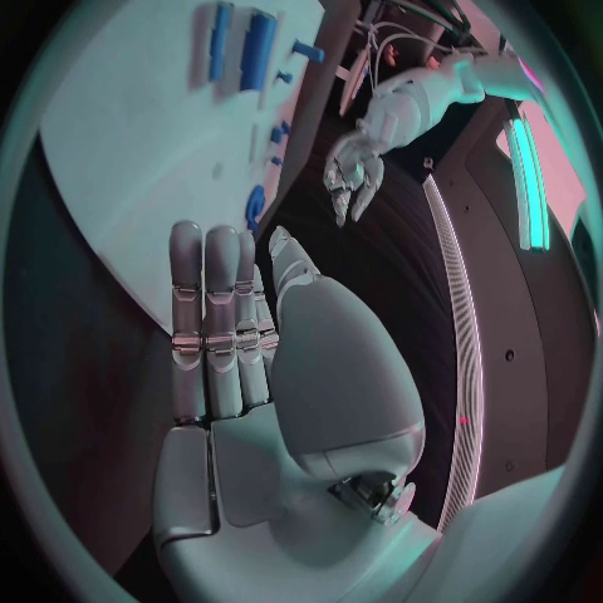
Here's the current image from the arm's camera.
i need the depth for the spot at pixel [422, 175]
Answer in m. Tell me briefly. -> In this image, the depth of the spot at pixel [422, 175] is roughly 2.750 metres.
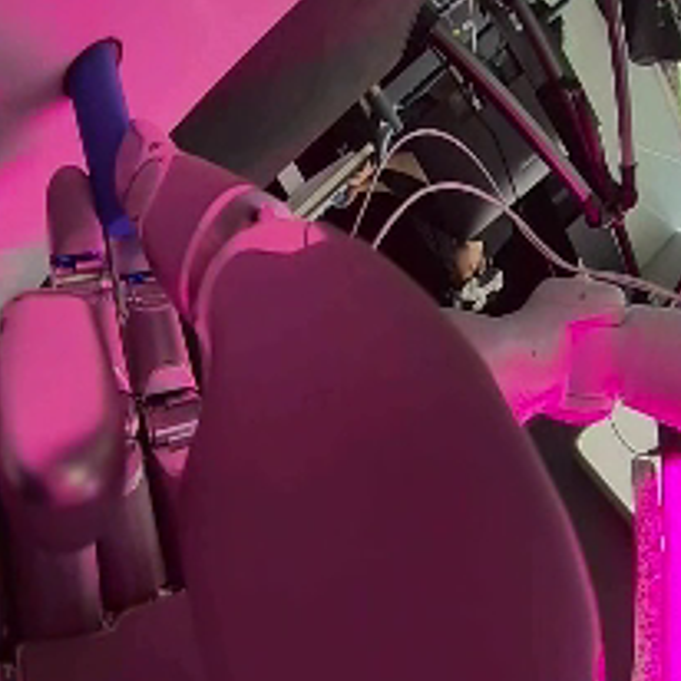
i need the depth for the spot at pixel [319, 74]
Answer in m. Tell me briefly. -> In this image, the depth of the spot at pixel [319, 74] is roughly 0.343 metres.
